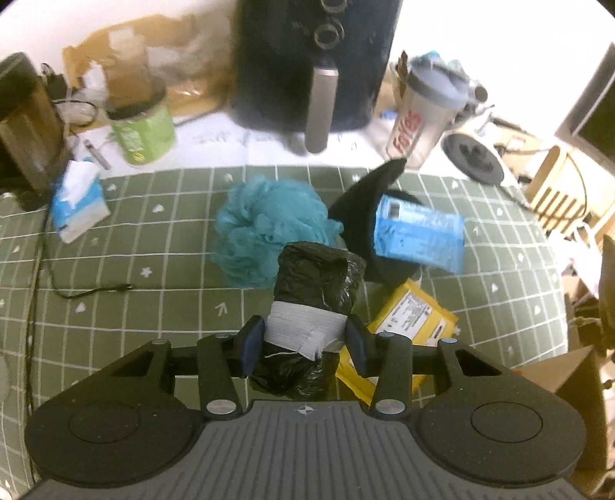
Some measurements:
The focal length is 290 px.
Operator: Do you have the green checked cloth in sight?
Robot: yes
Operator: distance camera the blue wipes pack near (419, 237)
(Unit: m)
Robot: 0.326 meters from the camera.
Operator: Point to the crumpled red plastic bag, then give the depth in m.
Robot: This image doesn't seem to have a crumpled red plastic bag in it.
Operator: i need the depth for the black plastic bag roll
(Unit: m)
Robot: Maybe 0.143 meters.
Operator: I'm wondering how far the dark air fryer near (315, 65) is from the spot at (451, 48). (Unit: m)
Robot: Just about 0.590 meters.
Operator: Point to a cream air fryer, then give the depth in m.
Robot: This photo doesn't show any cream air fryer.
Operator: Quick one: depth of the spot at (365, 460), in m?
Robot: About 0.044 meters from the camera.
